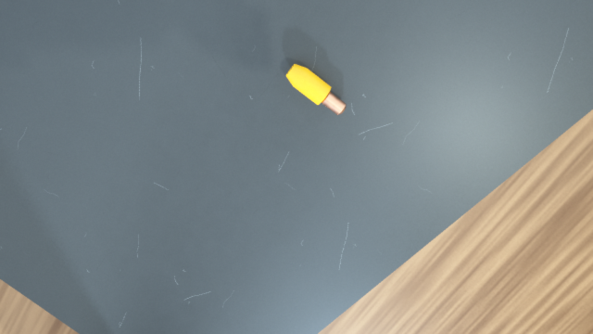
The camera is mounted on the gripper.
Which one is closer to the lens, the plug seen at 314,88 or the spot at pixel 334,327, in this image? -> the plug seen at 314,88
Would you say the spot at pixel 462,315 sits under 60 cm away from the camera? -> yes
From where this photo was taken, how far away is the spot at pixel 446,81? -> 29.2 cm
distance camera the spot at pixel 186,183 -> 32.1 cm
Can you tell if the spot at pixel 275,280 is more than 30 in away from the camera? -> no
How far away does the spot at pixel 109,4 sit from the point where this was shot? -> 28.2 cm
